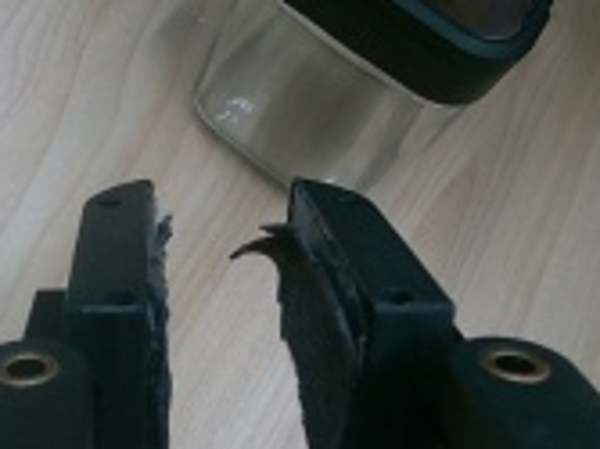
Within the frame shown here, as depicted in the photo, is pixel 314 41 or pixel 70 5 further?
pixel 70 5

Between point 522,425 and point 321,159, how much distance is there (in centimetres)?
17.8

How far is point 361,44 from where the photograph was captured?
20.3 cm

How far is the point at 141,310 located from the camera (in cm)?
7.9

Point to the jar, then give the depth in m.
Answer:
[328, 105], 0.226 m

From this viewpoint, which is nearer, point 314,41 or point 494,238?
point 314,41

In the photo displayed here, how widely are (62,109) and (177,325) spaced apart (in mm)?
81

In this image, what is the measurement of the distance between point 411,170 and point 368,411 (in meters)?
0.211

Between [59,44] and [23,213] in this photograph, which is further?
[59,44]

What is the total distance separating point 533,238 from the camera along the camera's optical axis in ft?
0.972

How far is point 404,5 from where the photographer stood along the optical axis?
193 millimetres

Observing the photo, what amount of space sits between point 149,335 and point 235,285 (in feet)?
0.528

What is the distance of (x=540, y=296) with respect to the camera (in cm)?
28.5

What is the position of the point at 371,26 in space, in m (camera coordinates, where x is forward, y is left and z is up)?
(0.198, -0.016, 0.048)

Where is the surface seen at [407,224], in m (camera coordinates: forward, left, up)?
(0.277, -0.035, 0.000)

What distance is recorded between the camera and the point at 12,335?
20.6cm

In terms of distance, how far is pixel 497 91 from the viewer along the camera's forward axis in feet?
1.071

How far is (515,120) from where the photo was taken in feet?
1.060
